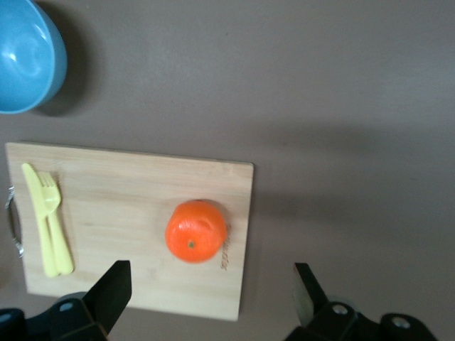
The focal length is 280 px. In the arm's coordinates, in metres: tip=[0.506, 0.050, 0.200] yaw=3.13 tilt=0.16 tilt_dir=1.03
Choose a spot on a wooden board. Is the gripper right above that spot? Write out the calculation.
Wooden board: pixel (121, 212)
Where the gripper would land: (234, 187)
Error right in the image ≈ -0.156 m
Error up in the image ≈ -0.037 m
Image right, in the arm's axes = (cos(yaw), sin(yaw)) = (cos(3.13), sin(3.13)) = (-1.000, 0.012)
Image up, in the arm's axes = (-sin(yaw), cos(yaw)) = (-0.012, -1.000)
Move = error right * image right + error up * image up = -0.156 * (-1.000, 0.012) + (-0.037) * (-0.012, -1.000) = (0.156, 0.035) m
Goal = tip + move = (0.506, 0.050) + (0.156, 0.035) = (0.662, 0.085) m
Length of the move = sqrt(0.156^2 + 0.035^2) = 0.160 m
Lined up (within 0.02 m)? 0.160 >= 0.02, so no
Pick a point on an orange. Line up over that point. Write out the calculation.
Orange: pixel (195, 230)
Where the gripper would land: (234, 187)
Error right in the image ≈ -0.040 m
Error up in the image ≈ -0.035 m
Image right, in the arm's axes = (cos(yaw), sin(yaw)) = (cos(3.13), sin(3.13)) = (-1.000, 0.012)
Image up, in the arm's axes = (-sin(yaw), cos(yaw)) = (-0.012, -1.000)
Move = error right * image right + error up * image up = -0.040 * (-1.000, 0.012) + (-0.035) * (-0.012, -1.000) = (0.040, 0.035) m
Goal = tip + move = (0.506, 0.050) + (0.040, 0.035) = (0.546, 0.085) m
Length of the move = sqrt(0.040^2 + 0.035^2) = 0.053 m
Lined up before the move (within 0.02 m)? 0.053 >= 0.02, so no
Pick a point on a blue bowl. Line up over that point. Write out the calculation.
Blue bowl: pixel (25, 52)
Where the gripper would land: (234, 187)
Error right in the image ≈ -0.250 m
Error up in the image ≈ 0.169 m
Image right, in the arm's axes = (cos(yaw), sin(yaw)) = (cos(3.13), sin(3.13)) = (-1.000, 0.012)
Image up, in the arm's axes = (-sin(yaw), cos(yaw)) = (-0.012, -1.000)
Move = error right * image right + error up * image up = -0.250 * (-1.000, 0.012) + 0.169 * (-0.012, -1.000) = (0.248, -0.172) m
Goal = tip + move = (0.506, 0.050) + (0.248, -0.172) = (0.754, -0.122) m
Length of the move = sqrt(0.248^2 + (-0.172)^2) = 0.302 m
Lined up before the move (within 0.02 m)? 0.302 >= 0.02, so no
